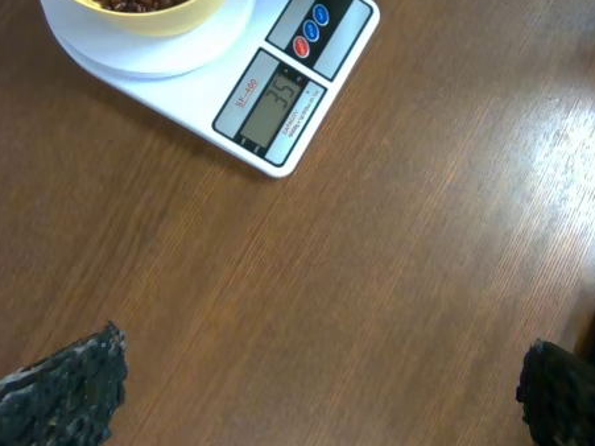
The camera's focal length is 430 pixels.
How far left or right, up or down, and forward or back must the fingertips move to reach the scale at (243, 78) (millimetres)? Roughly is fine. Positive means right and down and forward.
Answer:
(-60, -23, +233)
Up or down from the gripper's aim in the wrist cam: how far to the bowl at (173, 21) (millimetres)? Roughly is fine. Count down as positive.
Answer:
-61
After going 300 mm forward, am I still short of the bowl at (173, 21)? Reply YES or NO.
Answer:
NO
